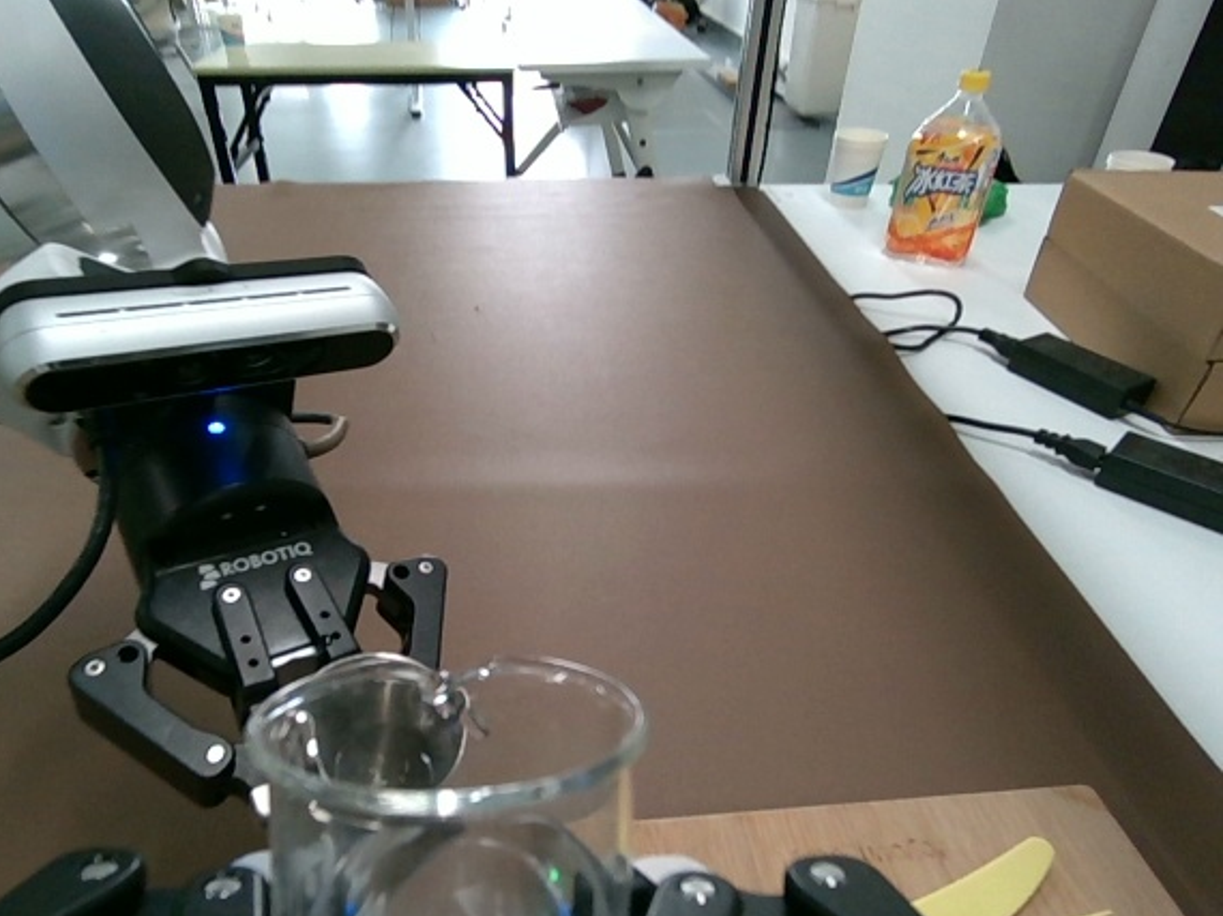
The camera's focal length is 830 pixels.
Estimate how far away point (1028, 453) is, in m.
0.656
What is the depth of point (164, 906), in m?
0.111
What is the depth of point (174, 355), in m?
0.219
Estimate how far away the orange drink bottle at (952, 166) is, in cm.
90.5
